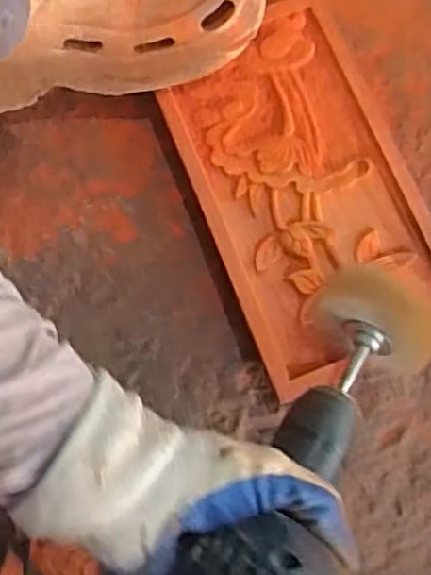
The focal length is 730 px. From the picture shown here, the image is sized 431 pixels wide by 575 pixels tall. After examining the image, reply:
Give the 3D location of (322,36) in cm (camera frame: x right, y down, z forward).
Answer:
(7.4, -17.4, 48.8)

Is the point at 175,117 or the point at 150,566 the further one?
the point at 175,117

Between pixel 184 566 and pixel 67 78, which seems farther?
pixel 67 78

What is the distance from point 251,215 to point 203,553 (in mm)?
207

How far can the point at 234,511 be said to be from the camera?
335mm

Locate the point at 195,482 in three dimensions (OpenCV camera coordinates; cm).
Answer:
(-0.9, 8.3, 32.8)

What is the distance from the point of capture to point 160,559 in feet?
1.07

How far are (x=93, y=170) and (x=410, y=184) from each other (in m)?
0.21

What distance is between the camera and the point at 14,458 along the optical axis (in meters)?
0.30

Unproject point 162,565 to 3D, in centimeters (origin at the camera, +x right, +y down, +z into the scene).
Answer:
(-2.3, 11.6, 32.8)

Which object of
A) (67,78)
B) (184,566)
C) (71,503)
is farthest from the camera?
(67,78)

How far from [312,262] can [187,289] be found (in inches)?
3.33

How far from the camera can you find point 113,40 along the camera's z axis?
436 mm

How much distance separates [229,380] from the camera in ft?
1.58

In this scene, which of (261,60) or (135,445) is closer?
(135,445)

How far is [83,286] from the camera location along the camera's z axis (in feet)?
1.59

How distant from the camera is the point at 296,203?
47.3 centimetres

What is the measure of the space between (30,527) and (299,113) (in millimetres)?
304

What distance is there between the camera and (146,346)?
0.48 m

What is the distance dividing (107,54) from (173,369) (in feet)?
0.68

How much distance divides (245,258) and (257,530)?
182 millimetres

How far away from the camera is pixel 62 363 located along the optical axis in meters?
0.32

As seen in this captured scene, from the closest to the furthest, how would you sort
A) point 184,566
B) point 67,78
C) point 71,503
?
1. point 71,503
2. point 184,566
3. point 67,78
